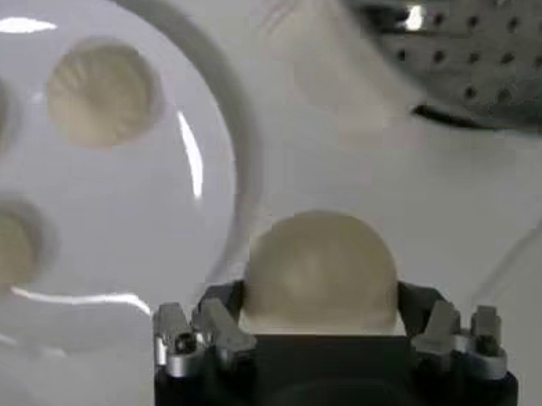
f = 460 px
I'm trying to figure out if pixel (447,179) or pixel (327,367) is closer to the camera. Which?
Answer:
pixel (327,367)
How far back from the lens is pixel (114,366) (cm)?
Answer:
50.0
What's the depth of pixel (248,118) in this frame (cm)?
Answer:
44.4
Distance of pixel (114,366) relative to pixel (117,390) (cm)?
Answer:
2.9
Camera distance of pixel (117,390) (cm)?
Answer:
50.8
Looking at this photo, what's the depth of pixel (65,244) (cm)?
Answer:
45.3
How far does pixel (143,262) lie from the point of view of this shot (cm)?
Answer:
46.3
